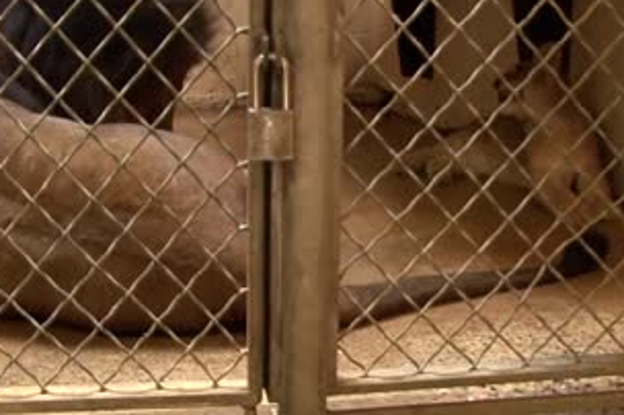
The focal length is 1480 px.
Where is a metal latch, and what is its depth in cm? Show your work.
Location: (269, 118)
Edge pixels: (269, 54), (271, 159)
Size in pixels = √((271 - 269)² + (159 - 54)²) = 105 px
Physical size ≈ 9.5 cm
Depth = focal length × physical size / size in pixels = 1480 × 9.5 / 105 = 133.9 cm
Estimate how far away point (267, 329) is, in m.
1.38
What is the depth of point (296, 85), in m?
1.35
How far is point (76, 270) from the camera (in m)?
1.58
